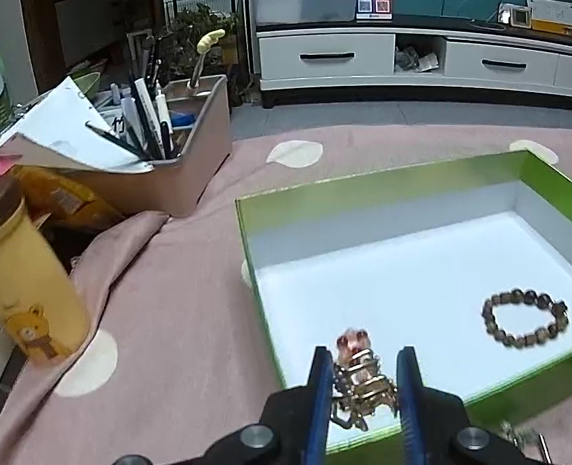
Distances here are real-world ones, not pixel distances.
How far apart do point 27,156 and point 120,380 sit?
0.663ft

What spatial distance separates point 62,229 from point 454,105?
181.3 cm

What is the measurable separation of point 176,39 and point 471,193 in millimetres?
1773

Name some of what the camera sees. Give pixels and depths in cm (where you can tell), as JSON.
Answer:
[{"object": "beige bin", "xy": [160, 162], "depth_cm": 39.1}, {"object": "dark beaded bracelet", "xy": [525, 321]}, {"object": "small gold-coloured metal ornament", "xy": [363, 399], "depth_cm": 11.4}, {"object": "yellow bottle", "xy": [25, 277], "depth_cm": 25.4}, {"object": "counter", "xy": [147, 298], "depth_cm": 33.9}]

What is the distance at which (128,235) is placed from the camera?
1.241 ft

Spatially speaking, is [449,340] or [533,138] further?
[533,138]

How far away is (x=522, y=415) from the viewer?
195 millimetres

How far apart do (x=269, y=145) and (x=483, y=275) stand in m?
0.326

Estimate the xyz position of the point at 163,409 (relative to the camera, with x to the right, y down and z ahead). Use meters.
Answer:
(-0.085, 0.115, 0.252)

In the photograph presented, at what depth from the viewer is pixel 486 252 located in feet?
1.101

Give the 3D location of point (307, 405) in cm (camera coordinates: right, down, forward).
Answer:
(0.4, 4.1, 9.3)

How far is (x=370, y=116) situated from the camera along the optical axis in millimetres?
1727

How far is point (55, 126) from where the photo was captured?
0.413 metres

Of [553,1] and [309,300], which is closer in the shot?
[309,300]

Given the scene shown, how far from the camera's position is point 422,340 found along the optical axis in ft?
0.891

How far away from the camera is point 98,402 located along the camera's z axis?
0.846 feet

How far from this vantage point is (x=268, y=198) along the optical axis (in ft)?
1.026
